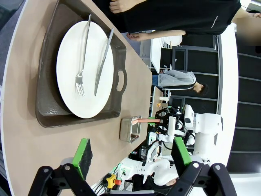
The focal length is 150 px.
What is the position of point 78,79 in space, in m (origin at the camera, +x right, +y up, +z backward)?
(-0.125, 0.051, -0.342)

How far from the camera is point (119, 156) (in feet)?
2.28

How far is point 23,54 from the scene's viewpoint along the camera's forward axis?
205 mm

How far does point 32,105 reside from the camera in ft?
0.79

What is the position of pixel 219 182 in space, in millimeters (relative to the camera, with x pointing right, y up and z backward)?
(60, -54, -75)

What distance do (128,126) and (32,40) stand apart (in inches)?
20.30

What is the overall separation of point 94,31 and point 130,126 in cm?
42.4

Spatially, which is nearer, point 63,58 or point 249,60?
point 63,58

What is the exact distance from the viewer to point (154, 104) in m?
2.32

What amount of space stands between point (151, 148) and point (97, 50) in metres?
2.34

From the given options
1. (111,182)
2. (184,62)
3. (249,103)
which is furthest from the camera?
(184,62)

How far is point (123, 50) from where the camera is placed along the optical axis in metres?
0.57

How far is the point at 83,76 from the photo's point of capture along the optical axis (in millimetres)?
366

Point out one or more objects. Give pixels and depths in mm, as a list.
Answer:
- tray [47, 102]: 273 mm
- table [24, 135]: 221 mm

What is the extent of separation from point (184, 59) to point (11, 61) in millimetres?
4721

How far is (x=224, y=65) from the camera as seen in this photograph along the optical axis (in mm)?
3581

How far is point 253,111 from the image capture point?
10.606 feet

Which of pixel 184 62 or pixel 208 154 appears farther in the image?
pixel 184 62
